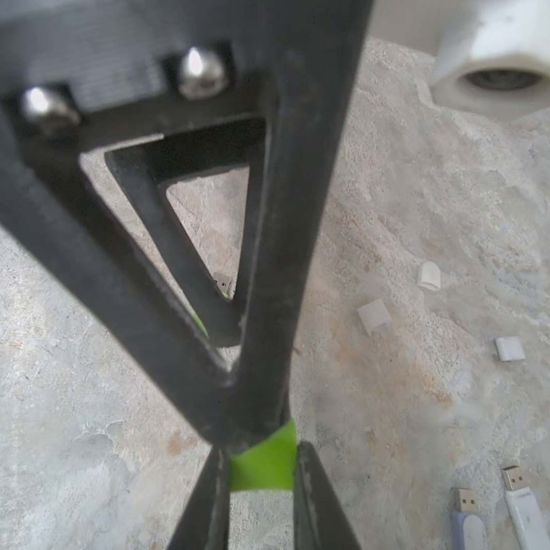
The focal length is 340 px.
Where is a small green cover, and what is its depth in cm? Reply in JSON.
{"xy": [263, 462], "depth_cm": 8.4}
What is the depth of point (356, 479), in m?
0.213
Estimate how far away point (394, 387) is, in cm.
23.8
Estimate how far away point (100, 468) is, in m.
0.188
